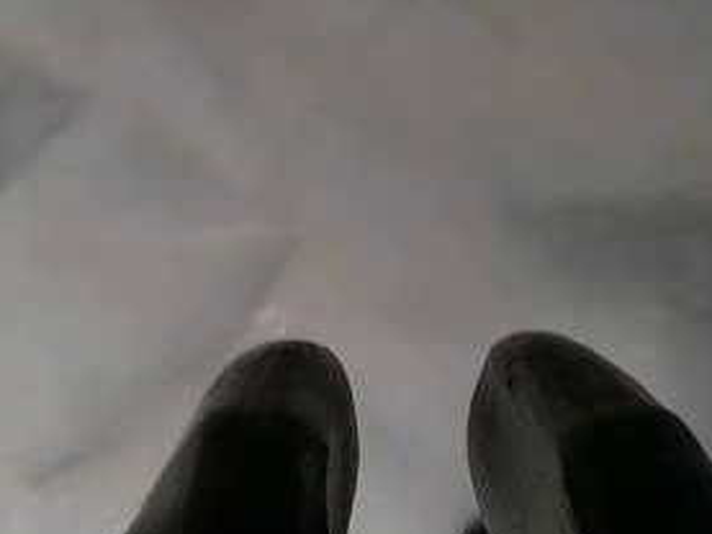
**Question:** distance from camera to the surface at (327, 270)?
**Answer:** 70.7 cm.

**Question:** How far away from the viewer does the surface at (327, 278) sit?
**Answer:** 70.6 cm.

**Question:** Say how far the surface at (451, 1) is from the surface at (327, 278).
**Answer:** 21.8 cm.

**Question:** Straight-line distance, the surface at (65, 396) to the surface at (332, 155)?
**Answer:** 25.0 cm.

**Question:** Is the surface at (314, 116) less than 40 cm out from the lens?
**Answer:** No.

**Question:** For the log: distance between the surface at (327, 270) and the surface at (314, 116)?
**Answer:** 11.0 cm.

